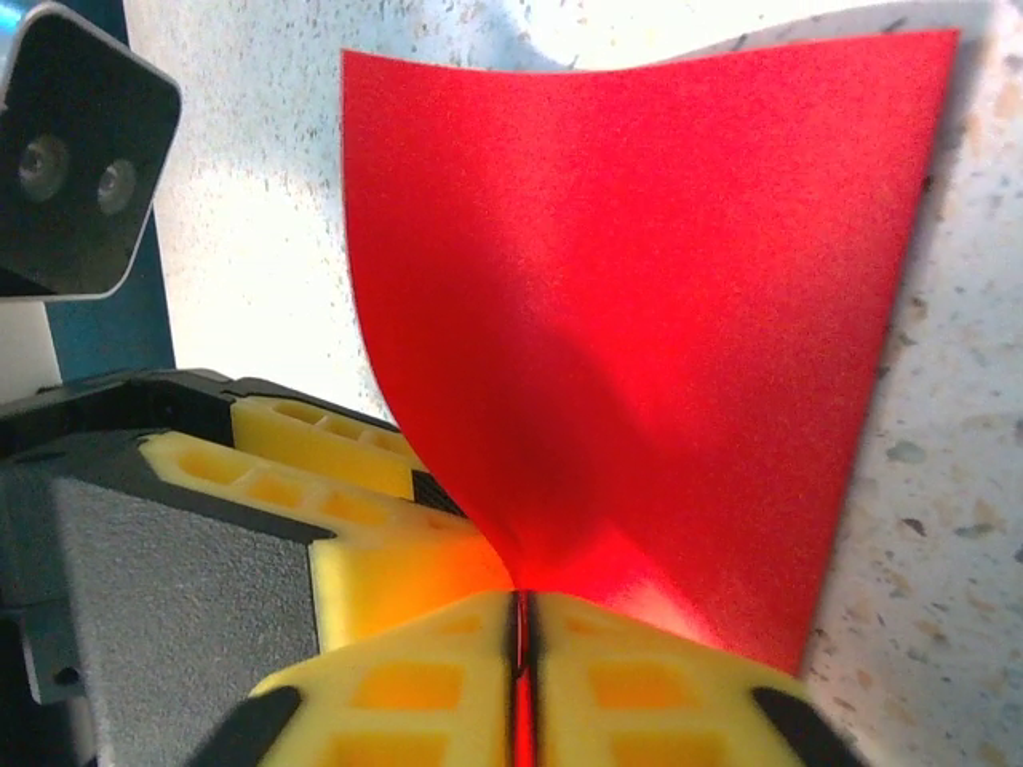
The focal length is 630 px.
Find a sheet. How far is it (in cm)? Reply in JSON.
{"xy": [640, 320], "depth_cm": 9.2}
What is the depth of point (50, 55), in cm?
8.7
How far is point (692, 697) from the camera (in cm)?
6.1
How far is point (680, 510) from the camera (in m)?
0.093
